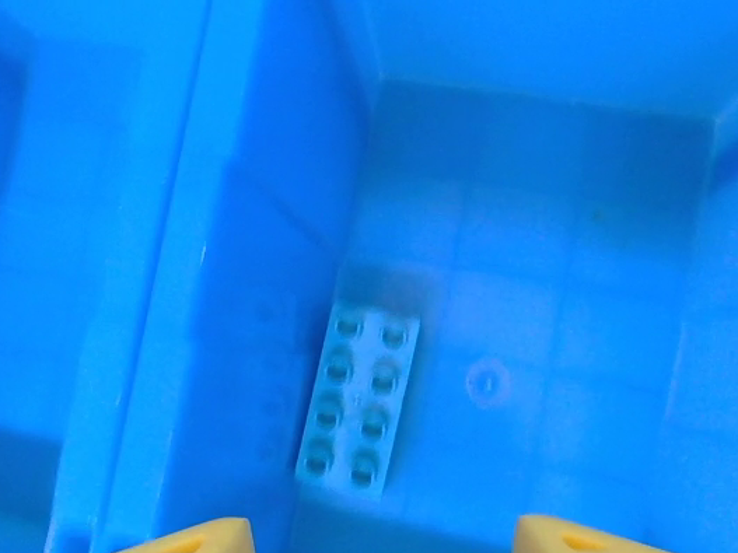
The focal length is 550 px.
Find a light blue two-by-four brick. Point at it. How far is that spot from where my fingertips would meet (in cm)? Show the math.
Where the fingertips would meet: at (381, 545), depth ≈ 9.3 cm
Light blue two-by-four brick: at (360, 403), depth ≈ 19.0 cm
Ahead = object depth - fingertip depth = 19.0 - 9.3 = 9.7 cm
Right of the fingertips ≈ -0.6 cm
Down from the fingertips ≈ -1.2 cm
Straight-line distance = √(ahead² + right² + down²) = √(9.7² + (-0.6)² + (-1.2)²) = 9.8 cm
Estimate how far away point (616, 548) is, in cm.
7.6
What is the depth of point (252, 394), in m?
0.143
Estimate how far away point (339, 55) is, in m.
0.163
